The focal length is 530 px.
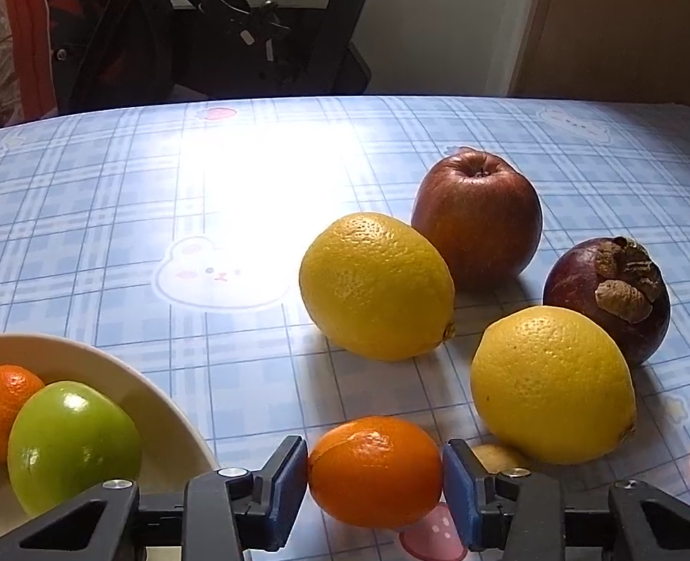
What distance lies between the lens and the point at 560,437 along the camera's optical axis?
0.152 metres

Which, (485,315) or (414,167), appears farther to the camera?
(414,167)

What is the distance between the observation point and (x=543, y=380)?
0.503ft

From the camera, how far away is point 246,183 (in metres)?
0.278

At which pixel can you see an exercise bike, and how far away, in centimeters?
(214, 16), 65.6 centimeters

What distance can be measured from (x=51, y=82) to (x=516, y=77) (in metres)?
0.795

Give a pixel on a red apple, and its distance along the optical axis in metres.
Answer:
(478, 218), 0.204 metres

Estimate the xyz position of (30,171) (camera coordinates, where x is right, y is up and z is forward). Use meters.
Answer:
(-0.193, 0.070, 0.279)

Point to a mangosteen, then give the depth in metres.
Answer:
[609,291], 0.177 metres

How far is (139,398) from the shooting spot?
156 mm

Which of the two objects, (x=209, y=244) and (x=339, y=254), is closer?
(x=339, y=254)

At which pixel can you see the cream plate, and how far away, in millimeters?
[158,404], 154 millimeters

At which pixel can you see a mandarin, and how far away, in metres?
[375, 471], 0.123 metres

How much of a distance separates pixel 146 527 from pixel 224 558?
24 millimetres

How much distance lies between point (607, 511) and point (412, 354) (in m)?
0.112

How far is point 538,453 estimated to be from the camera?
0.159 metres

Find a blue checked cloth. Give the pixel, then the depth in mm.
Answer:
[101,228], 245 mm

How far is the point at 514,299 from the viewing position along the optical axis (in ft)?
0.756

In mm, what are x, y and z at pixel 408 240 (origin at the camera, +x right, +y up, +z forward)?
(22, 14, 185)

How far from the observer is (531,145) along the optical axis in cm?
33.7

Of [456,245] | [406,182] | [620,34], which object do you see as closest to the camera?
[456,245]

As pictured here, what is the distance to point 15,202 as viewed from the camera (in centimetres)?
25.7

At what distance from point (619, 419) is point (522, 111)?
291mm
